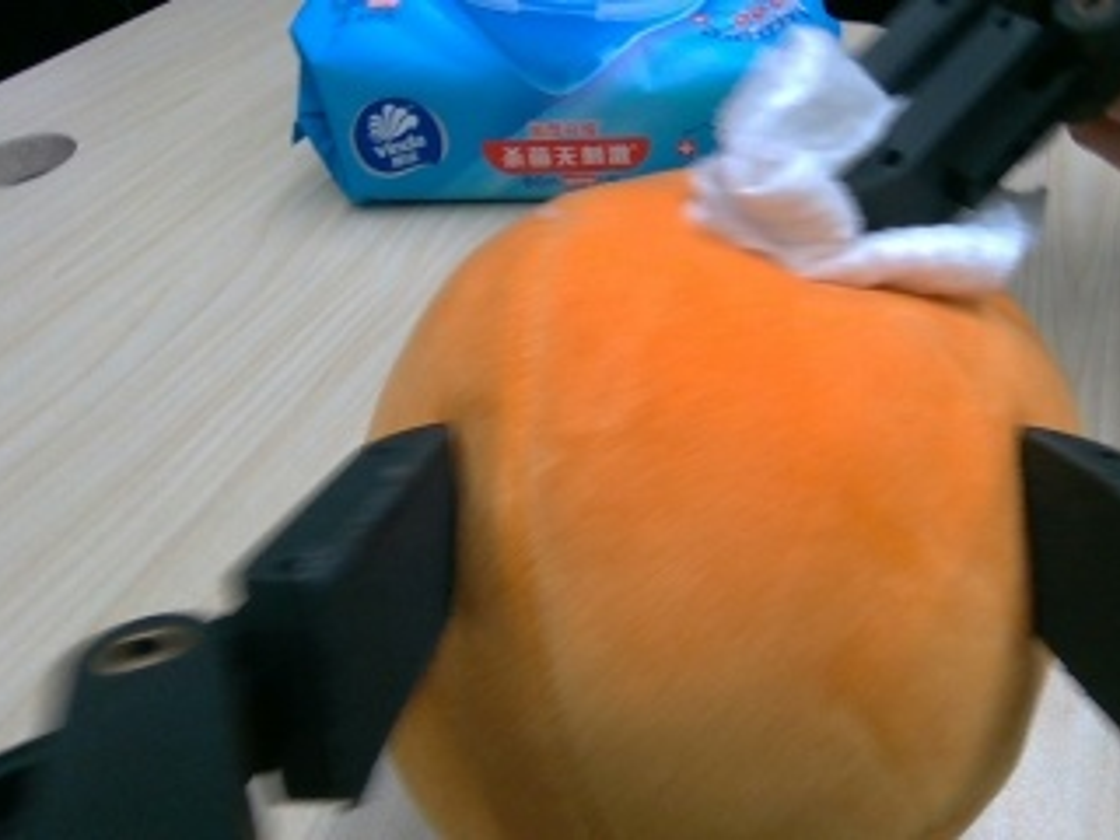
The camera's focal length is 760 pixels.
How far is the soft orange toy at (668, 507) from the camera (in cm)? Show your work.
Real size ~ 6.4 cm
Edge pixels: (463, 507), (1020, 507)
Size in pixels = 1020 - 463 = 557 px
Distance from the camera = focal length * real size / size in pixels = 760 * 6.4 / 557 = 8.7 cm
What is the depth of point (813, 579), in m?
0.091
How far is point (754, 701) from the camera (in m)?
0.088
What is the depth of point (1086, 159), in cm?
31.0
